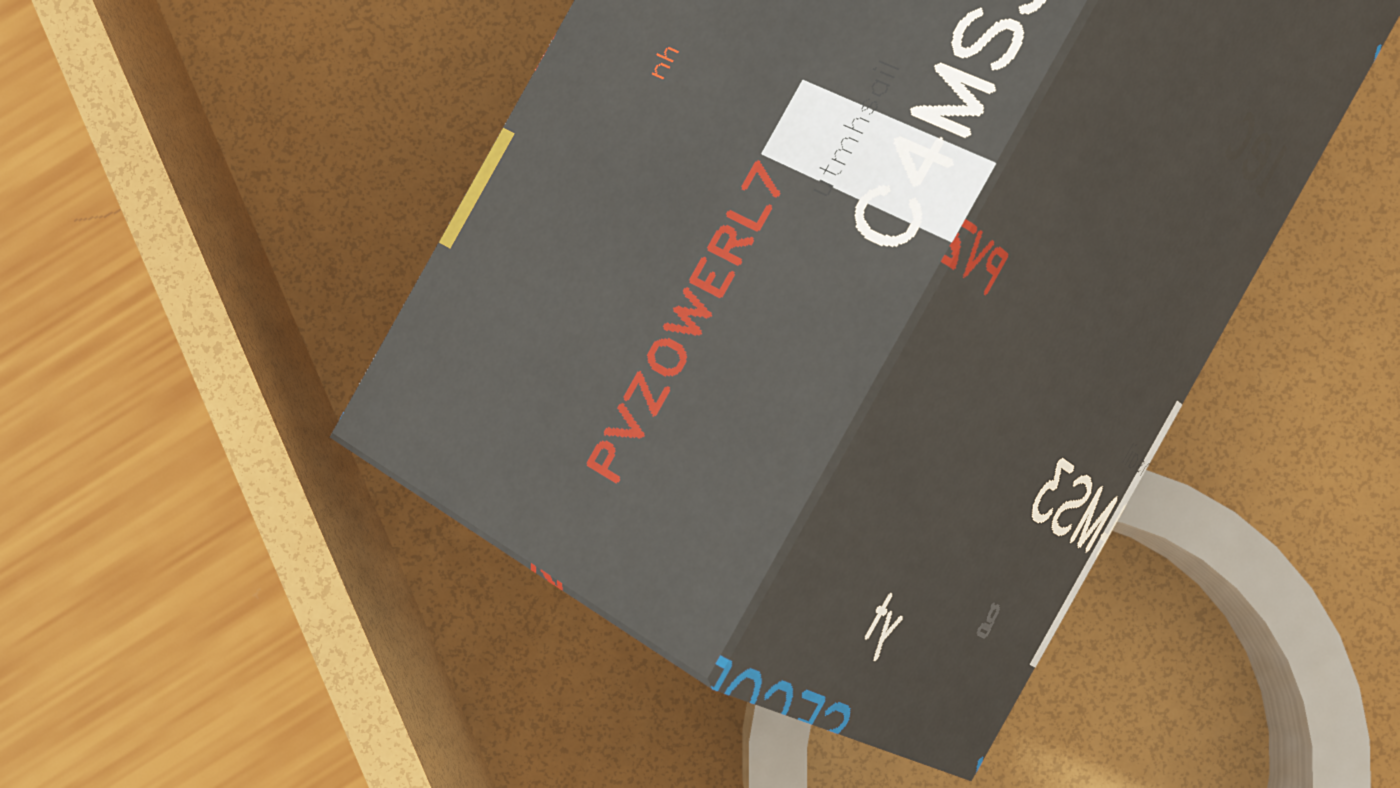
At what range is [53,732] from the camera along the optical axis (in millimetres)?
364

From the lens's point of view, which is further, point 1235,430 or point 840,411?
point 1235,430

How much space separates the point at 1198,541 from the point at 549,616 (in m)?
0.10

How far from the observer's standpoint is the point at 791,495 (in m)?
0.26

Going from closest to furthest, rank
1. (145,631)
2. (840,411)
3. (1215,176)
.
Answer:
(840,411) → (1215,176) → (145,631)

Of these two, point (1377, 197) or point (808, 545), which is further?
point (1377, 197)

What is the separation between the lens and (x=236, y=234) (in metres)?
0.34

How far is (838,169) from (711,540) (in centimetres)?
4.6

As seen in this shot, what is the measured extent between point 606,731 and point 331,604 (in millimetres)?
83

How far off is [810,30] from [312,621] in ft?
0.32

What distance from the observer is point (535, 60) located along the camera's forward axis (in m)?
0.37

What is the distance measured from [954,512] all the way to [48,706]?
162 mm

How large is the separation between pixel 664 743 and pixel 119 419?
0.334 ft

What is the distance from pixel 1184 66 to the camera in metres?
0.28

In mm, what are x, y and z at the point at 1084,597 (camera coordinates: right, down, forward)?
(62, 33, 365)

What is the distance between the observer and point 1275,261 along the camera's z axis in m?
0.37

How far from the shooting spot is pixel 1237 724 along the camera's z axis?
36.5 centimetres

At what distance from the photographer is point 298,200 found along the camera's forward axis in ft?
1.20

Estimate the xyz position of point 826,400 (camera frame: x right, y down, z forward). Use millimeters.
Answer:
(14, 1, 260)

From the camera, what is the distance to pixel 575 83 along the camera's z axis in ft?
0.96

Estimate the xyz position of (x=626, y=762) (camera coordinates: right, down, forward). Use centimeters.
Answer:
(-1.2, 5.9, 36.2)

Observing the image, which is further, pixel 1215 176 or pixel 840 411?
pixel 1215 176

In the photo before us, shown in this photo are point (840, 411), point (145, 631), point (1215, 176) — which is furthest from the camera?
point (145, 631)
